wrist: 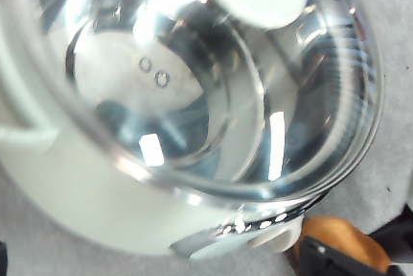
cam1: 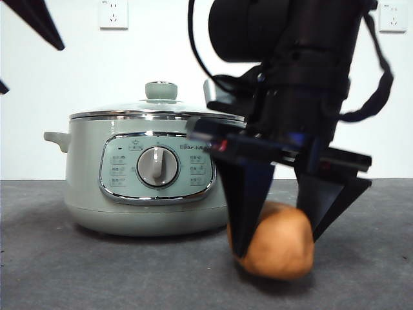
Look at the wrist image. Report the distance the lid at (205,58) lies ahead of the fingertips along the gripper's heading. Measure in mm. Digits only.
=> 269
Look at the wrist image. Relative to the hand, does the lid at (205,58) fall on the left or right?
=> right
